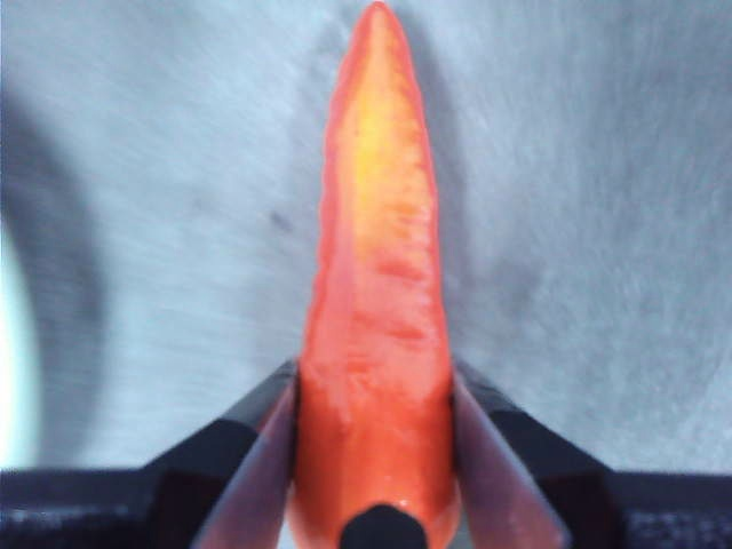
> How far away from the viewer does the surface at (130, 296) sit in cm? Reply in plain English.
It's roughly 16.8 cm from the lens.
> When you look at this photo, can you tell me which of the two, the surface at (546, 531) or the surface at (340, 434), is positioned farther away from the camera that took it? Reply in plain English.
The surface at (340, 434) is the farther one.
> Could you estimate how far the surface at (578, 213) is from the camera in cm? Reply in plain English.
Estimated at 15.4 cm.
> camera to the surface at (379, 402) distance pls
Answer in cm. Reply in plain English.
Roughly 10.6 cm from the viewpoint.
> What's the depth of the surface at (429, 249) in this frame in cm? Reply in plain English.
It's 12.2 cm away.
